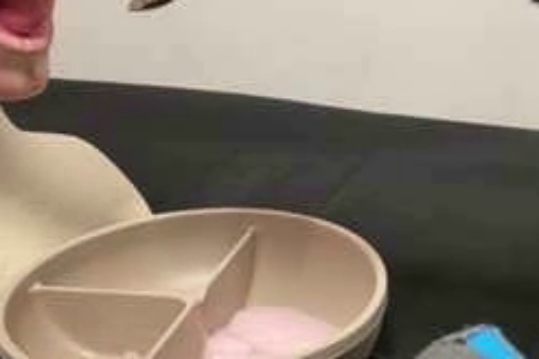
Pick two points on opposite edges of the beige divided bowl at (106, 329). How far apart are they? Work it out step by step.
Actual span ≈ 15.9 cm
Edge pixels: (1, 329), (377, 329)
Span in the image = 377 - 1 = 376 px
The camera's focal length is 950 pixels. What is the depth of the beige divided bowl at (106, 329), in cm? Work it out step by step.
Distance = focal length · actual span / span in the image = 950 · 15.9 / 376 = 40.2 cm
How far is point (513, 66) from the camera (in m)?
0.71
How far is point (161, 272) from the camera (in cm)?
48.8
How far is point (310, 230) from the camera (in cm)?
47.7
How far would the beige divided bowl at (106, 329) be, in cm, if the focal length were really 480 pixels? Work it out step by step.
Distance = focal length · actual span / span in the image = 480 · 15.9 / 376 = 20.3 cm
